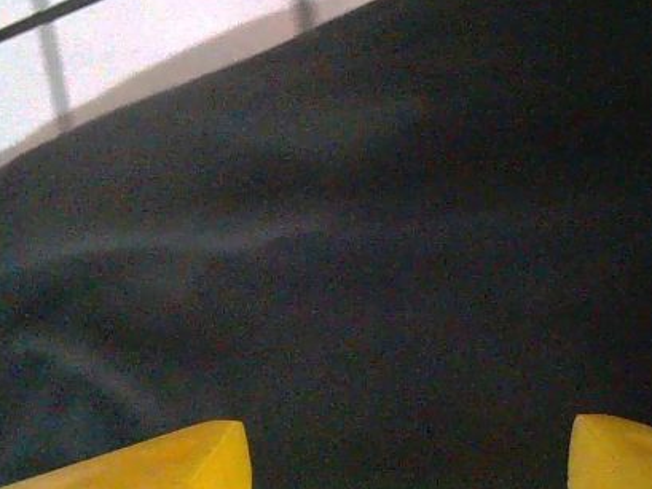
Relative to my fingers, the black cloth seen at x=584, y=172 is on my right.
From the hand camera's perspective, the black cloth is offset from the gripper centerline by 31 mm up.
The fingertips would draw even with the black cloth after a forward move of 32 mm.
